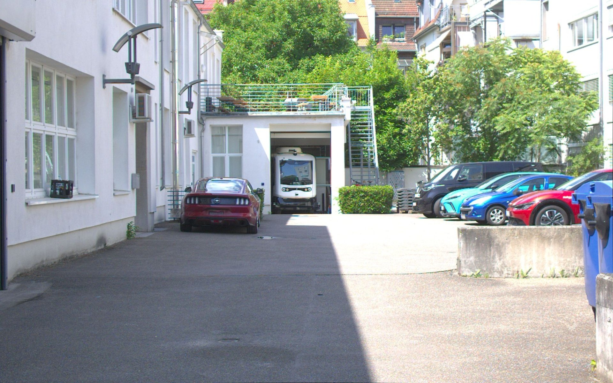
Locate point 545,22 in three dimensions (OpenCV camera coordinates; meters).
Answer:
(12.65, -8.61, 57.39)

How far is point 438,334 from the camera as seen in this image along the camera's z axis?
9859 millimetres

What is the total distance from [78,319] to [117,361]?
254 cm

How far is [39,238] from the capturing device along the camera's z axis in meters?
15.4

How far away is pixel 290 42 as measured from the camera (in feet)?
240

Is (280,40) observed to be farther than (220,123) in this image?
Yes

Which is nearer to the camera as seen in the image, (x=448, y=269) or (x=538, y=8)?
(x=448, y=269)

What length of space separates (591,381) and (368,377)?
1.56 m

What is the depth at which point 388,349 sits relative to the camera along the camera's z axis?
8962 mm

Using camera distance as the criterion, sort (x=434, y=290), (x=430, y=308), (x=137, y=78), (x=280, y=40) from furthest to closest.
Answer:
(x=280, y=40) > (x=137, y=78) > (x=434, y=290) > (x=430, y=308)

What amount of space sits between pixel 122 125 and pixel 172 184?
9238 millimetres

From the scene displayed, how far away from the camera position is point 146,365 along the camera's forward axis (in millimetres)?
8517

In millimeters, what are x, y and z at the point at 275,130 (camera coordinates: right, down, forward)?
(-1142, -2246, 43343)

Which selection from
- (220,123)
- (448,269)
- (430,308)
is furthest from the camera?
(220,123)

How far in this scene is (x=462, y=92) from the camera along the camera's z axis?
49479 mm

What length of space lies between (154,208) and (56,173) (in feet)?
28.6

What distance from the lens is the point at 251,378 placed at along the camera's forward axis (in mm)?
7989

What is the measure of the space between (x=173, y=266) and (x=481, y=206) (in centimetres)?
1647

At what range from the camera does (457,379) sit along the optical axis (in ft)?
24.8

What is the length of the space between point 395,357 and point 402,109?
140 ft

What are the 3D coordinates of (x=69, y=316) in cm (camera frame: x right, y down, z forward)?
(-245, 134, 1140)

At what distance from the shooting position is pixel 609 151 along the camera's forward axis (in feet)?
152
